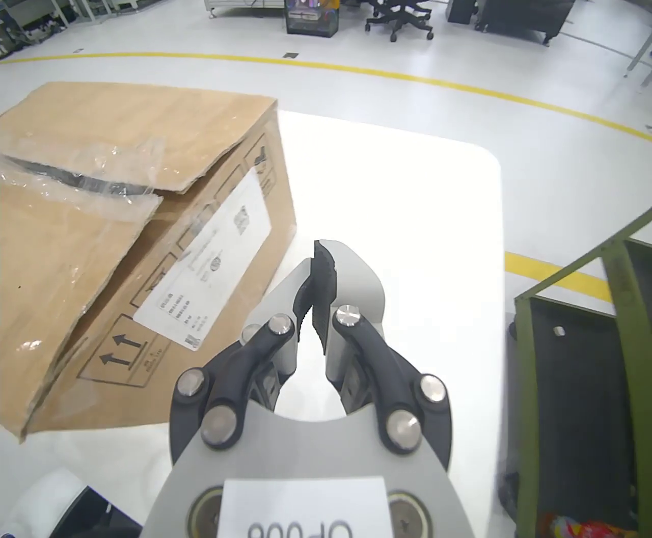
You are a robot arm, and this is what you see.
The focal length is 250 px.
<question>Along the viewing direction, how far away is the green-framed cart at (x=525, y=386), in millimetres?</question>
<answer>633 millimetres</answer>
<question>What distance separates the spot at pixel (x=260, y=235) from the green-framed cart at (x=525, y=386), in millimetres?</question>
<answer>843 millimetres</answer>
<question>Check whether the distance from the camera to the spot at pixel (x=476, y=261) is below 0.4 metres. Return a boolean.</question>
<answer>True</answer>
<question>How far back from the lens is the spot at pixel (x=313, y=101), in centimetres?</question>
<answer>160 centimetres</answer>
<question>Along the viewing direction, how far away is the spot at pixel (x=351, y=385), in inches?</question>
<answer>3 inches</answer>
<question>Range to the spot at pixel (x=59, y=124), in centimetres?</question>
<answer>19 centimetres</answer>
